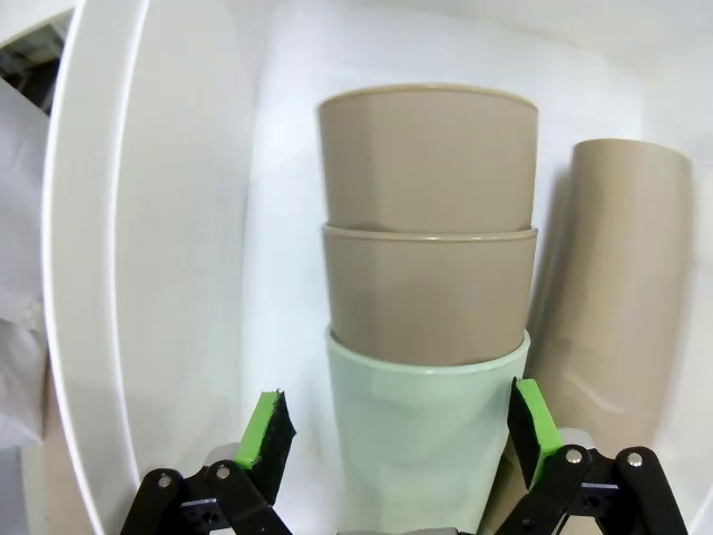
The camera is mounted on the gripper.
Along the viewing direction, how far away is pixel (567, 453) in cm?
Its depth is about 8.6cm.
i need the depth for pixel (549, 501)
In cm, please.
7.3cm or so.
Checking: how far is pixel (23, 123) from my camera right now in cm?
Around 29.2cm.
